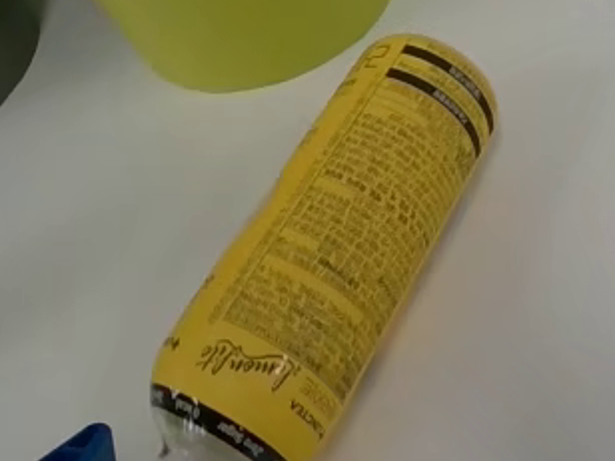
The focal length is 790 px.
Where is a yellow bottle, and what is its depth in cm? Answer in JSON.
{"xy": [282, 336], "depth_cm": 24.3}
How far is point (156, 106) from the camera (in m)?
0.414
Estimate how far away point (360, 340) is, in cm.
26.0
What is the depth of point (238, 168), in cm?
37.3
